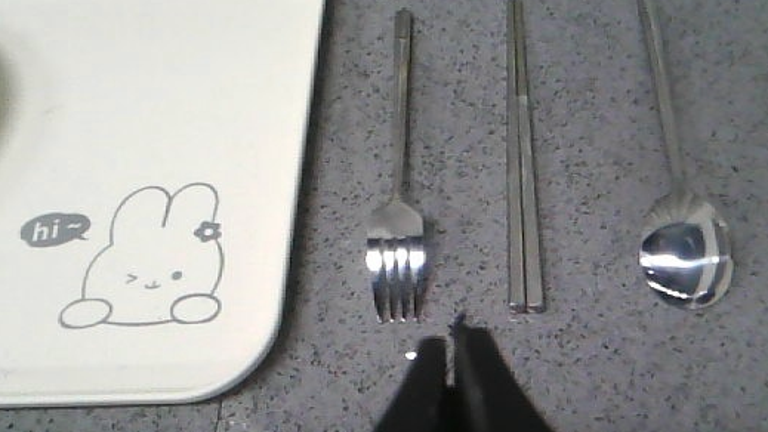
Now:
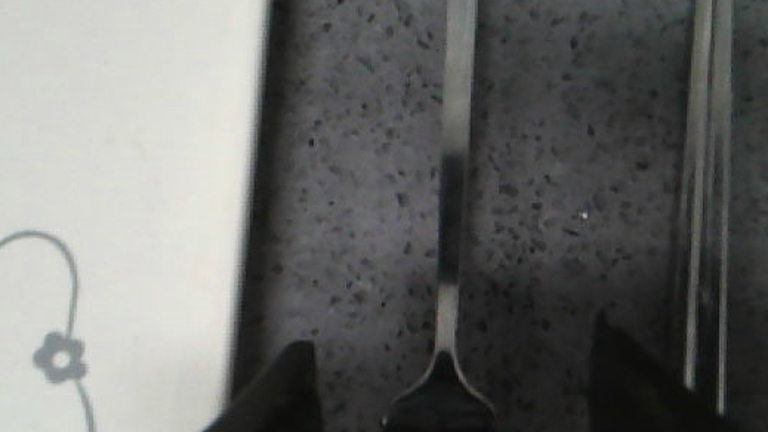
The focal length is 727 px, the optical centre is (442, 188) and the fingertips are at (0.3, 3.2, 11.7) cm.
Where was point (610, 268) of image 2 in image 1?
[479, 173]
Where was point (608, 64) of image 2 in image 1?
[472, 97]
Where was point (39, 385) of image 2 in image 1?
[196, 243]
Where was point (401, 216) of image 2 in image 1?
[376, 163]
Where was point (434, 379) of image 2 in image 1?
[391, 204]
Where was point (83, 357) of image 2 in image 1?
[219, 229]
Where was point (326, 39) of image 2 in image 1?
[339, 101]
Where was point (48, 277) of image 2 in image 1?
[203, 200]
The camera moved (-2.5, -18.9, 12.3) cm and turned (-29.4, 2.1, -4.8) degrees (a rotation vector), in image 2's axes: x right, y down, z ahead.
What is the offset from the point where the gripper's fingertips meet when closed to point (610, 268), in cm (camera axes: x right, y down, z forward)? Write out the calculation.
Same point in image 1: (479, 173)
Lens distortion: small
Corrected for the turn = (479, 173) rotated by (29.4, -2.1, 4.8) degrees = (474, -238)
Parallax in y = -238 - 268 = -506 px
Pixels from centre = -238 - 188 = -426 px
Depth = (focal length * move down - pixels from centre * move ahead) / parallax = (727 * (-18.9) - (-426) * 12.3) / (-506) = (-13740.3 - (-5239.8)) / (-506) = -8500.5 / (-506) = 16.8 cm
Right of the camera = (x - centre x) * depth / focal length = (610 - 442) * 16.8 / 727 = 3.9 cm
Down from the camera = (y - centre y) * depth / focal length = (268 - 188) * 16.8 / 727 = 1.8 cm
From the fingertips = (right, down, depth) - fingertips = (3.9, 1.8, 16.8) - (0.3, 3.2, 11.7) = (3.6, -1.4, 5.1) cm
Is that point where the fingertips would close? no
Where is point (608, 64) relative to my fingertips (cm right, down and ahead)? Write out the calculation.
Same point in image 1: (472, 97)
Lens distortion: small
Corrected for the turn = (472, 97) rotated by (29.4, -2.1, 4.8) degrees = (476, -347)
Parallax in y = -347 - 64 = -411 px
Pixels from centre = -347 - 188 = -535 px
Depth = (focal length * move down - pixels from centre * move ahead) / parallax = (727 * (-18.9) - (-535) * 12.3) / (-411) = (-13740.3 - (-6580.5)) / (-411) = -7159.8 / (-411) = 17.4 cm
Right of the camera = (x - centre x) * depth / focal length = (608 - 442) * 17.4 / 727 = 4.0 cm
Down from the camera = (y - centre y) * depth / focal length = (64 - 188) * 17.4 / 727 = -3.0 cm
From the fingertips = (right, down, depth) - fingertips = (4.0, -3.0, 17.4) - (0.3, 3.2, 11.7) = (3.7, -6.2, 5.7) cm
Is that point where the fingertips would close? no
